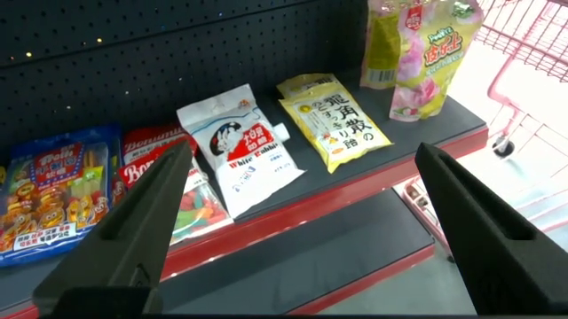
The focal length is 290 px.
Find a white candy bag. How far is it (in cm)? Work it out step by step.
Location: (229, 128)
Edge pixels: (209, 162), (269, 124)
Size in pixels = √((269 - 209)² + (162 - 124)²) = 71 px
Real size ≈ 12.1 cm
Distance = focal length × real size / size in pixels = 290 × 12.1 / 71 = 49.4 cm
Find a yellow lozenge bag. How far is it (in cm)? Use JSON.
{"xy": [338, 128], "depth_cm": 51.8}
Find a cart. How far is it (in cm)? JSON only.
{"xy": [524, 31], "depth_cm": 49.1}
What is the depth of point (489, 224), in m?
0.083
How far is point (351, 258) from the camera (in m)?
0.785
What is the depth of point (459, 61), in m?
0.517
